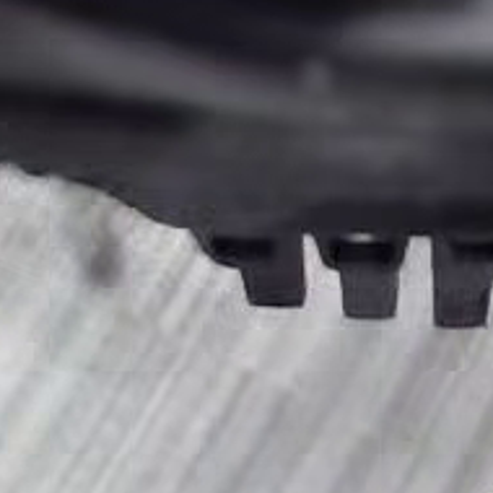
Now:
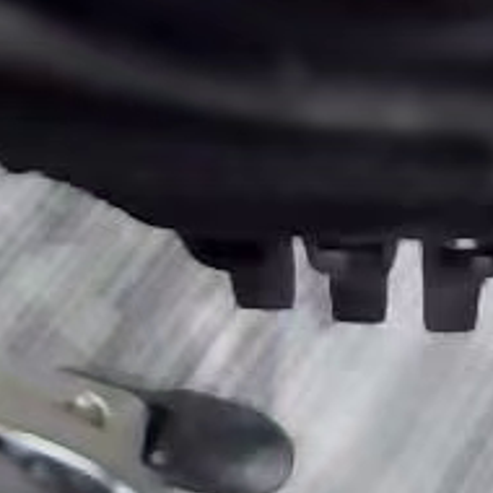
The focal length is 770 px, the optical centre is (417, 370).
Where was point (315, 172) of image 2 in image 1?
on the gripper
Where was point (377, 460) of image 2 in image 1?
[350, 330]
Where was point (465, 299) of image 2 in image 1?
on the gripper
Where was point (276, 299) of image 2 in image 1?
on the gripper
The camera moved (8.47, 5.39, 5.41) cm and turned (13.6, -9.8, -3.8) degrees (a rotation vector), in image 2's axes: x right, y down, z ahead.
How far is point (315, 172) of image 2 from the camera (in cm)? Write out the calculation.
Same point in image 1: it moves with the camera, so can't triangulate
Depth ≈ 6.0 cm
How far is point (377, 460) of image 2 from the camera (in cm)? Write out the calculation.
Same point in image 1: (350, 330)
Lens distortion: small
Without the rotation = (350, 330) rotated by (-13.6, 9.8, 3.8) degrees = (479, 515)
Parallax in x = 479 − 377 = 102 px
Pixels from centre = 479 − 417 = 62 px
Depth = (focal length × move right − pixels from centre × move ahead) / parallax = (770 × 8.47 − 62 × 5.41) / 102 = (6521.9 − 335.42) / 102 = 6186.48 / 102 = 60.7 cm
